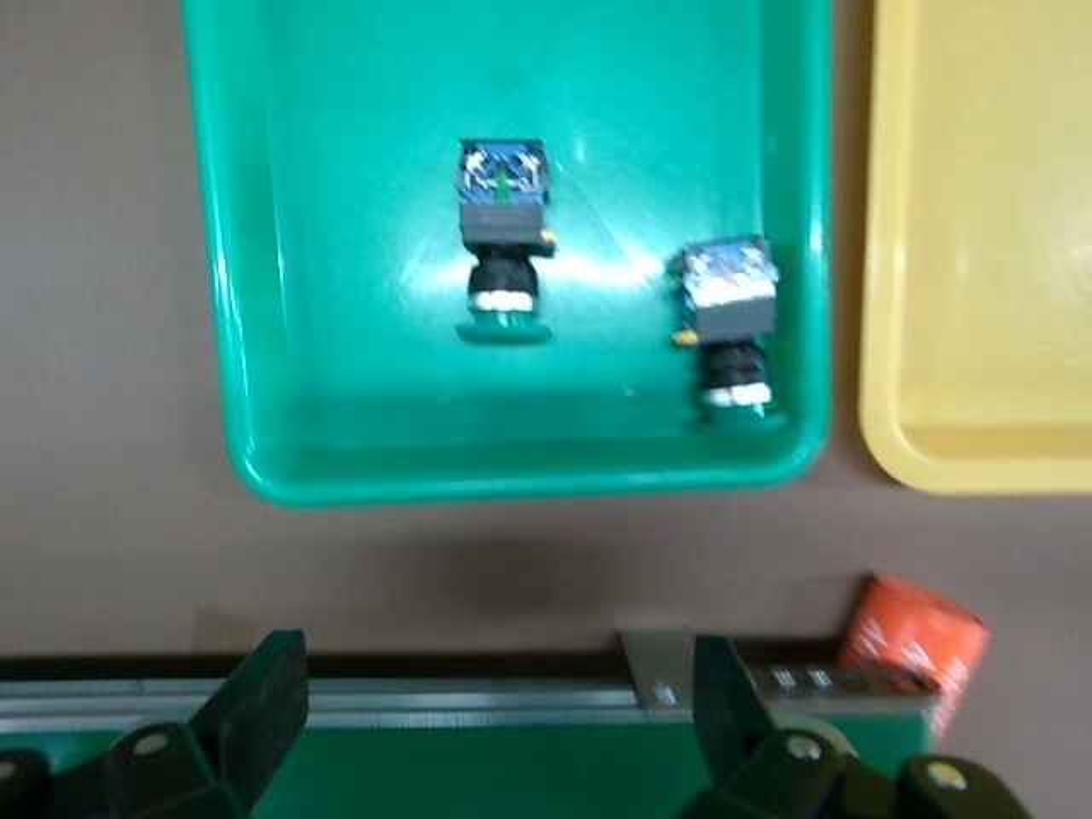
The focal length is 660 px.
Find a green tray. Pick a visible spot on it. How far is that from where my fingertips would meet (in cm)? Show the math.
Where the fingertips would meet: at (507, 652), depth ≈ 16.4 cm
Green tray: at (679, 115), depth ≈ 28.2 cm
Ahead = object depth − fingertip depth = 28.2 − 16.4 = 11.8 cm
Right of the fingertips ≈ 6.6 cm
Down from the fingertips ≈ -18.7 cm
Total distance = √(ahead² + right² + down²) = √(11.8² + 6.6² + (-18.7)²) = 23.1 cm
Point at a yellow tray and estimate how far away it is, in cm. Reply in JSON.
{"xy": [976, 357], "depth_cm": 29.4}
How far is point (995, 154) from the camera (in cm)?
28.2
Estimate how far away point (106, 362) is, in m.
0.295
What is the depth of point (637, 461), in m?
0.284
